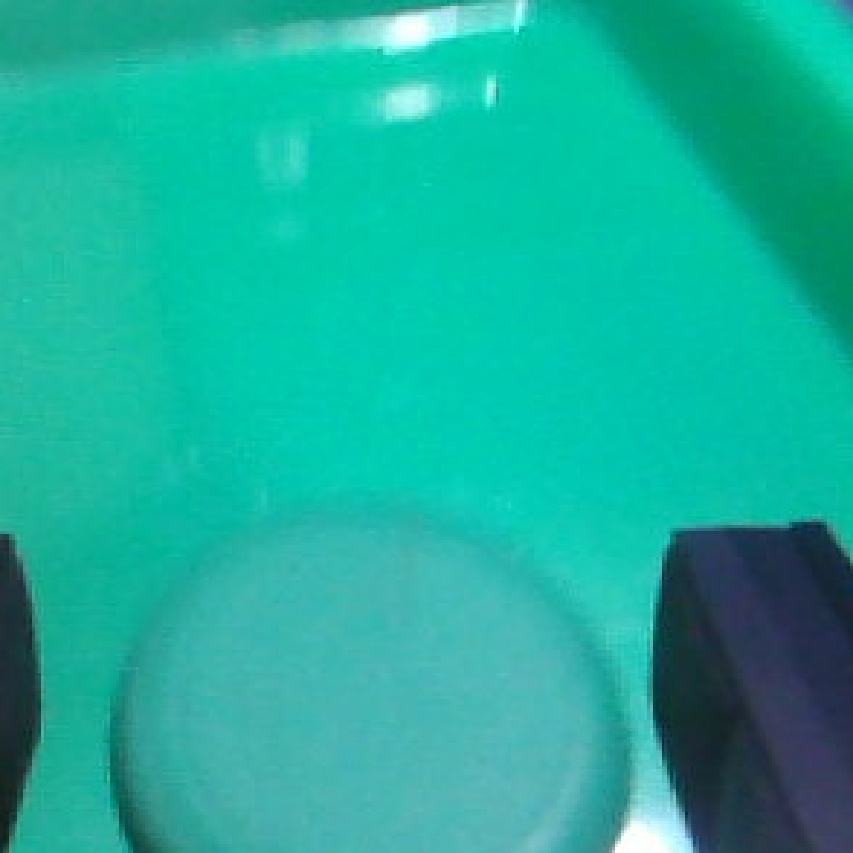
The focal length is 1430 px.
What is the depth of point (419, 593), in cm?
10.7
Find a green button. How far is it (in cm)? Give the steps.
Location: (375, 747)
Edge pixels: (114, 765), (625, 765)
Size in the image = 625 - 114 = 511 px
Actual size: about 3.6 cm
Depth = focal length * actual size / size in the image = 1430 * 3.6 / 511 = 10.1 cm
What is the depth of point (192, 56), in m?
0.290
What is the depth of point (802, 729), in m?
0.083
